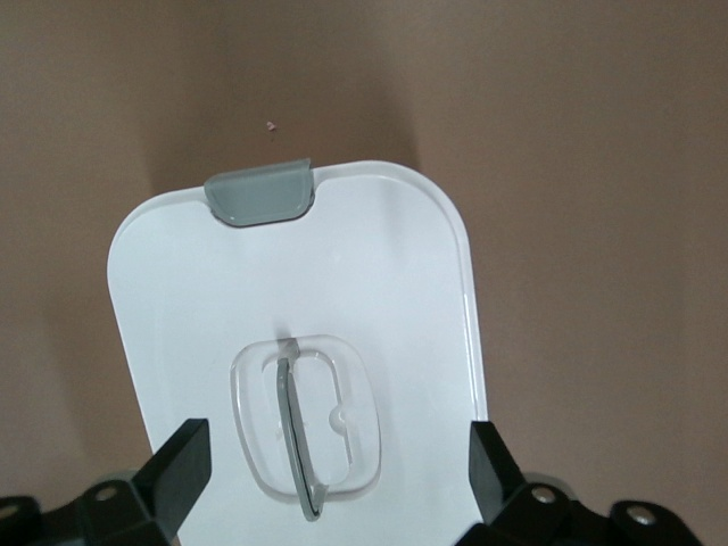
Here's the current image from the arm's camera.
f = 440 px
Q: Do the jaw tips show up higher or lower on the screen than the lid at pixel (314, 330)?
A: lower
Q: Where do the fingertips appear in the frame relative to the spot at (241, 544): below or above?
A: above
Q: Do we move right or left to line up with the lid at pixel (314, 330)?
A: left
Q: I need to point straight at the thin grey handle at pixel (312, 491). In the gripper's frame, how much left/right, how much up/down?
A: left: 2.8cm / down: 9.6cm
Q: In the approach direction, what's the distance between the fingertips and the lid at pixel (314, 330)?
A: approx. 11.7cm
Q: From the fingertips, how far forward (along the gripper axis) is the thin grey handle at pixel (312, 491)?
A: approx. 12.8cm
